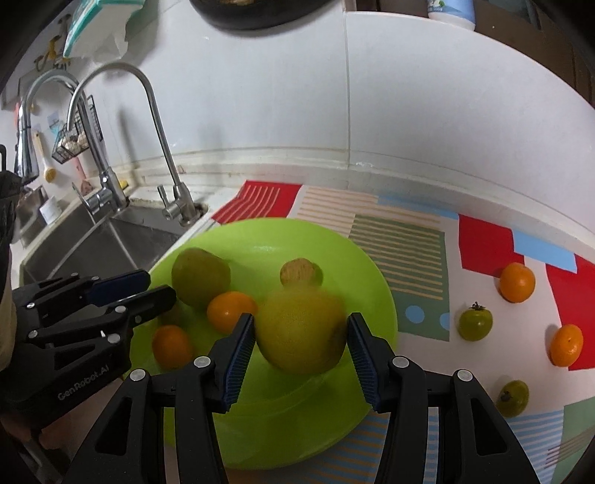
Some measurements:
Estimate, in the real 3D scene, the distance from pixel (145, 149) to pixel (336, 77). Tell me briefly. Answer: ~0.429 m
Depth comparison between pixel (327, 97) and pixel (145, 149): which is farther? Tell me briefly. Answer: Pixel (145, 149), by depth.
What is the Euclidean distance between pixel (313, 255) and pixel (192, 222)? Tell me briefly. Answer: roughly 0.212 m
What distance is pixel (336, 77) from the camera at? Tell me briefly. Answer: That's 0.202 m.
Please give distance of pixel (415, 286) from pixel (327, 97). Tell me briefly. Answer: About 0.229 m.
